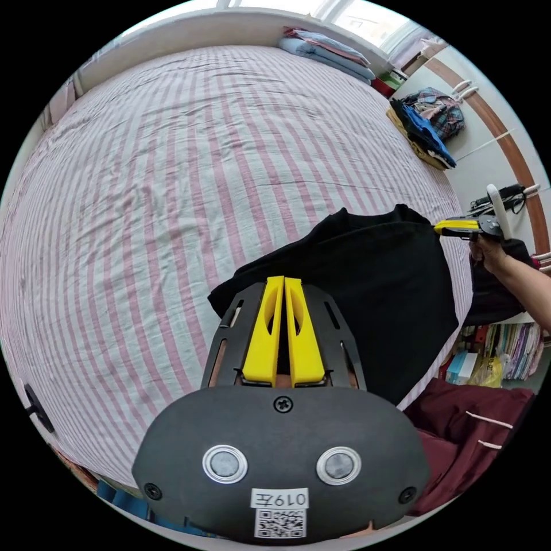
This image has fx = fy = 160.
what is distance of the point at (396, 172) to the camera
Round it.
Around 33 cm.

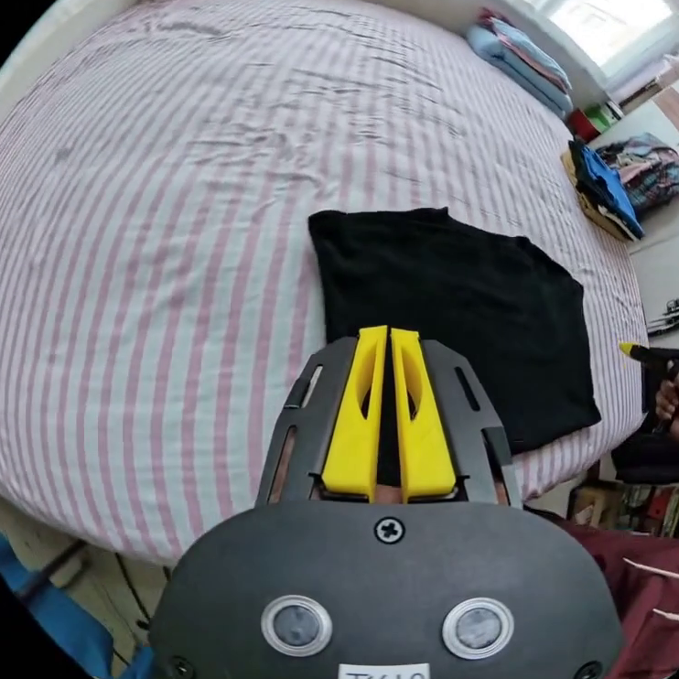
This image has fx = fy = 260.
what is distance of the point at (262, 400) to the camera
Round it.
Around 28 cm.

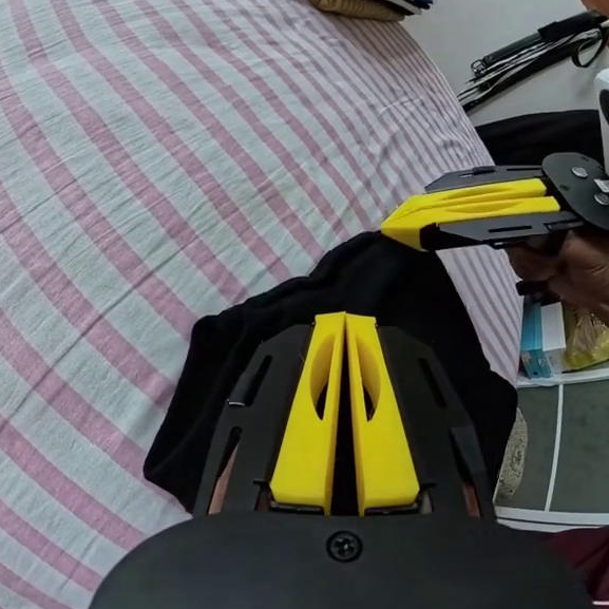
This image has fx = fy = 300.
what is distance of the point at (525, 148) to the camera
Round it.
Around 93 cm.

